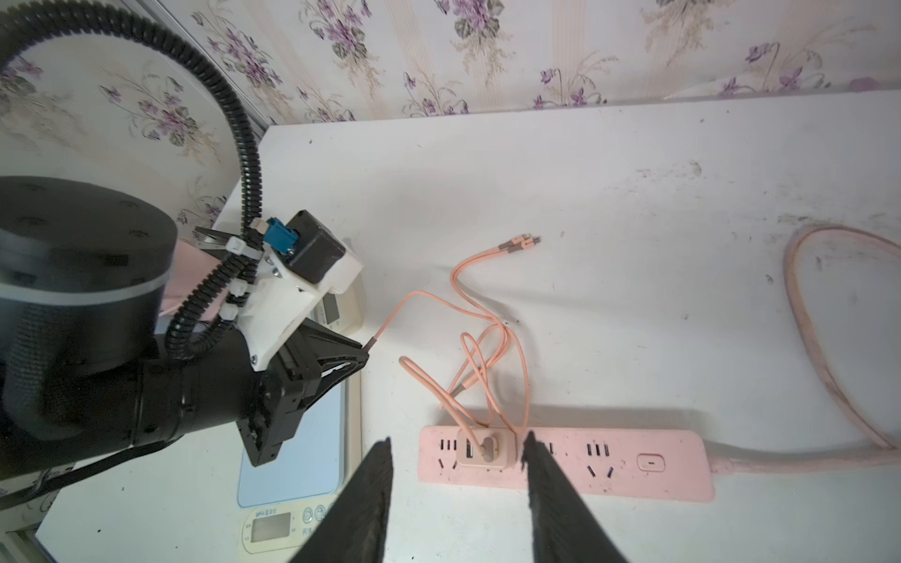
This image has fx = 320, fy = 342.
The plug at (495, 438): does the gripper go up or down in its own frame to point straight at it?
down
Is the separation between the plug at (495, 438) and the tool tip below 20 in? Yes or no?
yes
